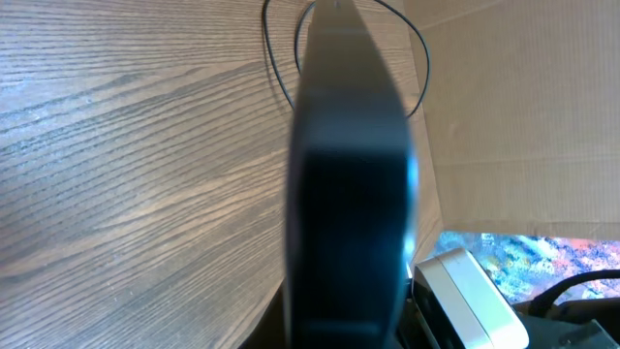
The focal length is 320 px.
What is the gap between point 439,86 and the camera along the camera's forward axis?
2.791 ft

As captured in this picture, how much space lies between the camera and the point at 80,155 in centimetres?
25.7

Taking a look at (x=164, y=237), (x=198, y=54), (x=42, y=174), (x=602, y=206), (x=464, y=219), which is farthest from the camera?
(x=464, y=219)

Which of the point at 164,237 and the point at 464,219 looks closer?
the point at 164,237

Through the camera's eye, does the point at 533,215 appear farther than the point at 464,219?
No

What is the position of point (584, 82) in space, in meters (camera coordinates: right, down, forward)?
(0.591, -0.199, 0.673)

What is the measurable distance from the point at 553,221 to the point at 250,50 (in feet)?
2.78

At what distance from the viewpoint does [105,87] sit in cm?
27.4

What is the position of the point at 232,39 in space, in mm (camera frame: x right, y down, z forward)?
(-97, -167, 385)

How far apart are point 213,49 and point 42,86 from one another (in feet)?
0.57

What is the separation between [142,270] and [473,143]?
831 mm

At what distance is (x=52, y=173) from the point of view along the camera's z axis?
0.24 meters

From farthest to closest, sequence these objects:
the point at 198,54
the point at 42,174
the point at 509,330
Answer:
the point at 198,54 → the point at 42,174 → the point at 509,330

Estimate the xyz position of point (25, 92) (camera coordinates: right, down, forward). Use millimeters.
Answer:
(-213, -62, 233)

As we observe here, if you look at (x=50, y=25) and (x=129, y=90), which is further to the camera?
(x=129, y=90)

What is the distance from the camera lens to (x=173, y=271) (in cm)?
31.1

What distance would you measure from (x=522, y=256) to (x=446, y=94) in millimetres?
510

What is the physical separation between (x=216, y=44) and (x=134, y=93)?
0.12 metres

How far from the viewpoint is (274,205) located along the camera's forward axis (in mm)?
422

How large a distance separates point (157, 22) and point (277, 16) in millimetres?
188

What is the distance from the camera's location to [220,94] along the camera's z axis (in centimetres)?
36.7

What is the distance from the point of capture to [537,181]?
788mm

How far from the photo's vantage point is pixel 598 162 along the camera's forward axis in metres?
0.71
